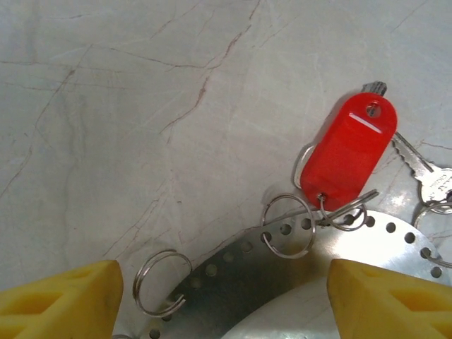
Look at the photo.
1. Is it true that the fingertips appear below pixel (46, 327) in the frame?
no
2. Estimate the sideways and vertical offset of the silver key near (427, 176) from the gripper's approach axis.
right by 3.1 inches, up by 0.9 inches
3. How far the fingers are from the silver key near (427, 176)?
3.4 inches
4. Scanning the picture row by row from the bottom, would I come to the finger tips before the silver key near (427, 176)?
yes
